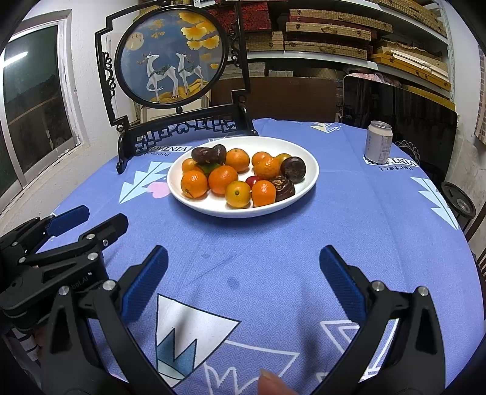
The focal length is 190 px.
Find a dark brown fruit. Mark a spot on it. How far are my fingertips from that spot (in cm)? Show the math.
Where the fingertips would meet: pixel (244, 244), depth ≈ 12.9 cm
Dark brown fruit: pixel (292, 167), depth ≈ 27.9 cm
Forward = object depth - fingertip depth = 27.9 - 12.9 = 15.0 cm
Right of the fingertips ≈ 7.5 cm
Down from the fingertips ≈ -7.5 cm
Distance = sqrt(forward^2 + right^2 + down^2) = sqrt(15.0^2 + 7.5^2 + (-7.5)^2) = 18.4 cm
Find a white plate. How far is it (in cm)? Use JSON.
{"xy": [250, 144], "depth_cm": 40.6}
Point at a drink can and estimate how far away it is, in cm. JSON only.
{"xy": [380, 135], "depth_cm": 30.8}
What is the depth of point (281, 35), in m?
0.801
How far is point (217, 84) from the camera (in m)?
1.089
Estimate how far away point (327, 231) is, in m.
0.219
